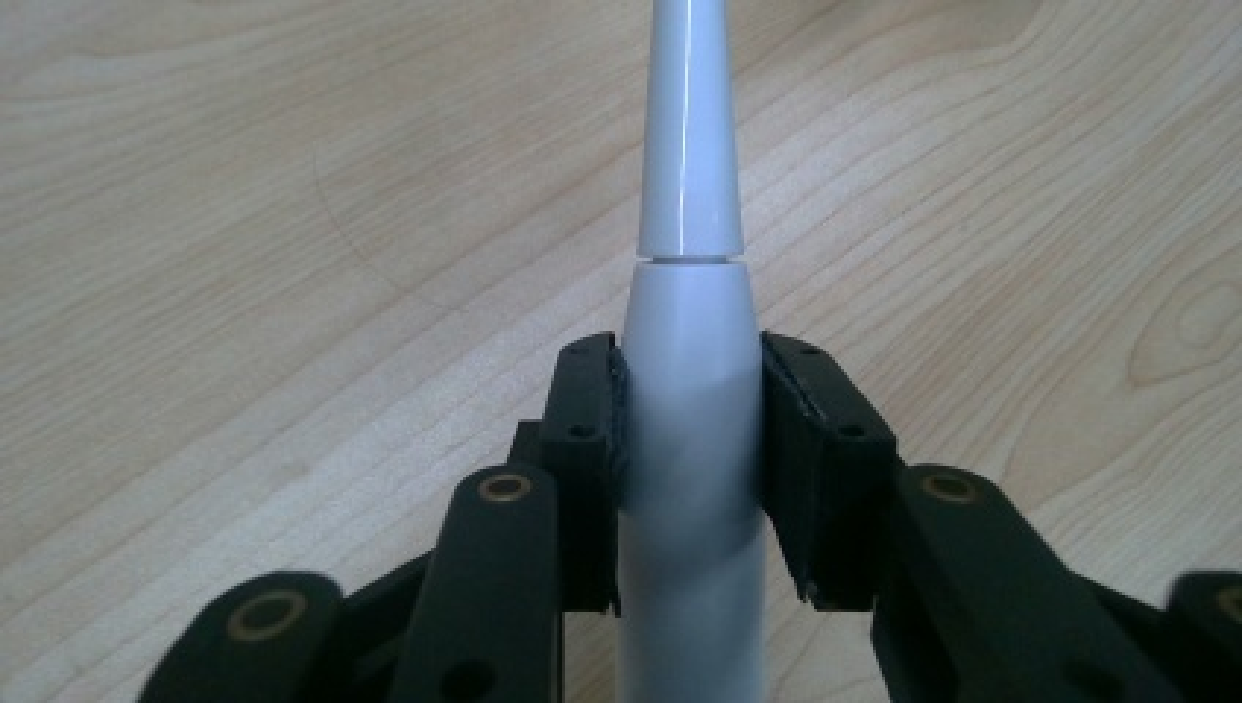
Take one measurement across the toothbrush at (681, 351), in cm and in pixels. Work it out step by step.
Real size ≈ 2.1 cm
Edges: (622, 351), (759, 352)
Size in the image = √((759 − 622)² + (352 − 351)²) = 137 px
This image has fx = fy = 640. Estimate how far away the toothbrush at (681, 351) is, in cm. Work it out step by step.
Depth = focal length × real size / size in the image = 640 × 2.1 / 137 = 9.8 cm
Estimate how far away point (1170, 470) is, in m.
0.16
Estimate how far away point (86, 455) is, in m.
0.15
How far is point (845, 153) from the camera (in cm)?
17.5
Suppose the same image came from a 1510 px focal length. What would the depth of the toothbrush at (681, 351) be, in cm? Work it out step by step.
Depth = focal length × real size / size in the image = 1510 × 2.1 / 137 = 23.1 cm
